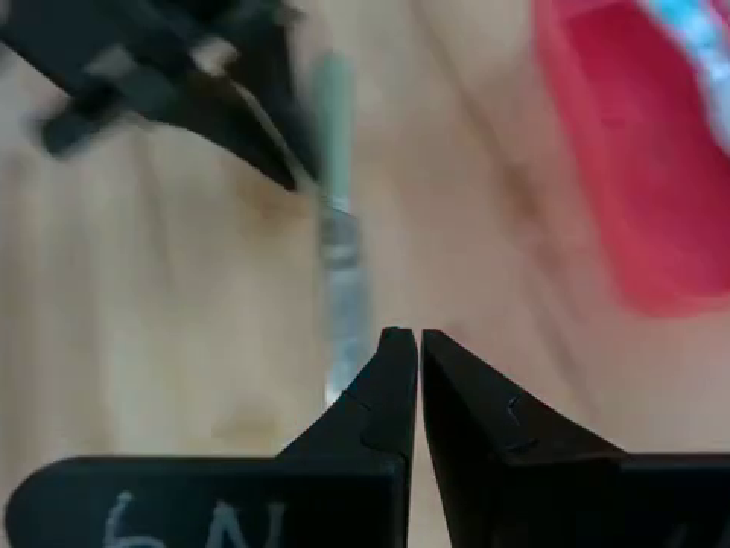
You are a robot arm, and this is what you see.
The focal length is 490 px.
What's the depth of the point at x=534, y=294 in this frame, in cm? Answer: 22.1
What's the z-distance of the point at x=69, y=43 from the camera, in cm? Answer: 16.2
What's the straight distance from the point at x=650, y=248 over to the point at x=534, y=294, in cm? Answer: 5.3
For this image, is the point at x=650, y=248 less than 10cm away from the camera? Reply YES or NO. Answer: NO.
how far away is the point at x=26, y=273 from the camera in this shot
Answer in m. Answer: 0.308
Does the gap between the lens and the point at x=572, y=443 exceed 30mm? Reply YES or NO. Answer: YES.
